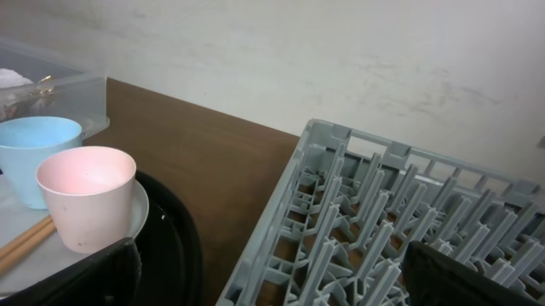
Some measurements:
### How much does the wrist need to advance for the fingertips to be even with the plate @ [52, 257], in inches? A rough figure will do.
5 inches

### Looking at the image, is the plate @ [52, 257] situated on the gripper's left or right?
left

